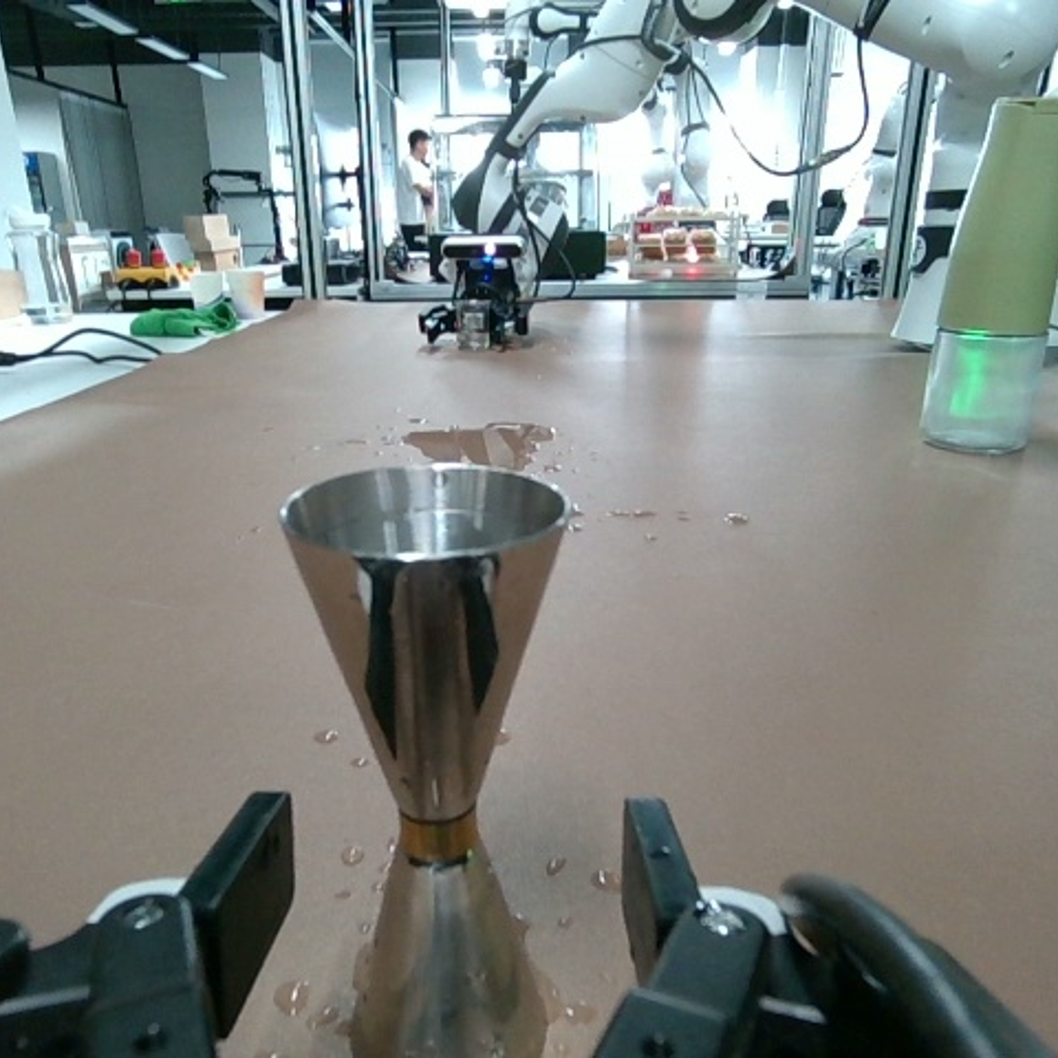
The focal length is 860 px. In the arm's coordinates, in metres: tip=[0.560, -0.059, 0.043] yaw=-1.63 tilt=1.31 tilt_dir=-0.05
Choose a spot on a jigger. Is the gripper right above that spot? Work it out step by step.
Jigger: at (426, 664)
Spot straight below the gripper: (456, 879)
Offset right in the picture: about 0.000 m
Offset up in the picture: about -0.022 m (measured parallel to the ground, though from here the point appears above the landing spot)
Picture right, in the arm's axes = (cos(yaw), sin(yaw)) = (cos(-1.63), sin(-1.63)) = (-0.059, -0.998)
Picture up, in the arm's axes = (-sin(yaw), cos(yaw)) = (0.998, -0.059)
Move = offset right * picture right + offset up * picture up = 0.000 * (-0.059, -0.998) + (-0.022) * (0.998, -0.059) = (-0.022, 0.001) m
Goal = tip + move = (0.560, -0.059) + (-0.022, 0.001) = (0.538, -0.058) m
Length of the move = sqrt((-0.022)^2 + 0.001^2) = 0.022 m
Lined up (within 0.02 m)? 0.022 >= 0.02, so no
